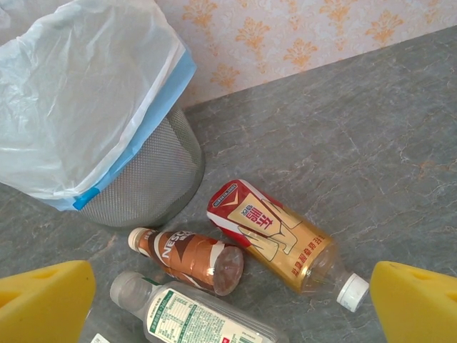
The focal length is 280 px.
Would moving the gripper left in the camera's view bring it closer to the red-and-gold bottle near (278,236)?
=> No
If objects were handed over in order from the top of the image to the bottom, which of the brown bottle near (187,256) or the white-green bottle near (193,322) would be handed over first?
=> The brown bottle
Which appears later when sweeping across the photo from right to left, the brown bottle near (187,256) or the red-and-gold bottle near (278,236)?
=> The brown bottle
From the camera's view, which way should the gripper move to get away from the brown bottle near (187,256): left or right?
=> Right
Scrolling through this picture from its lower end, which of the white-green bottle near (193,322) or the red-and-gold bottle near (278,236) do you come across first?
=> The white-green bottle
